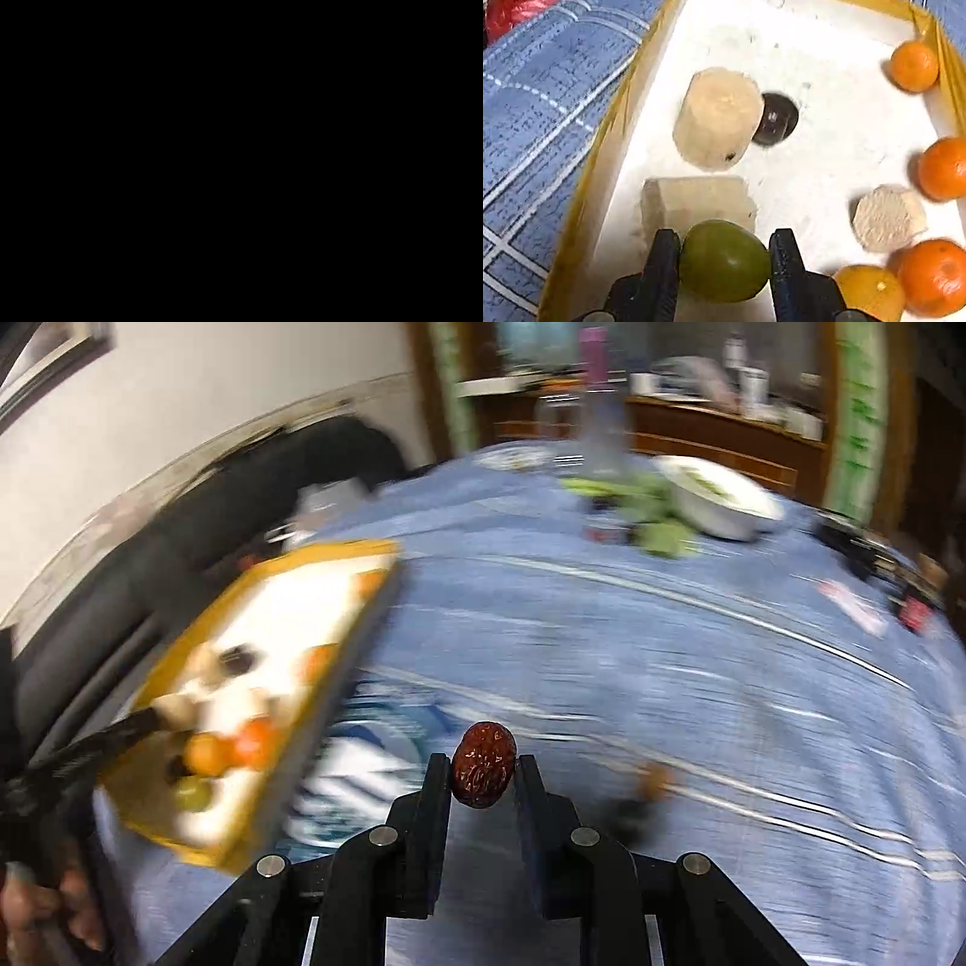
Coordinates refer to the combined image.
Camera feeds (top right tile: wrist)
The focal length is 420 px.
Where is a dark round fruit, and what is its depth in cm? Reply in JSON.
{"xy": [776, 120], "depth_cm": 19.7}
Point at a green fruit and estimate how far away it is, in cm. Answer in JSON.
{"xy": [723, 271], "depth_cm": 11.1}
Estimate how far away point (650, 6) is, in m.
0.260
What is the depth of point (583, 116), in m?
0.187
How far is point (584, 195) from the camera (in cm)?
12.5
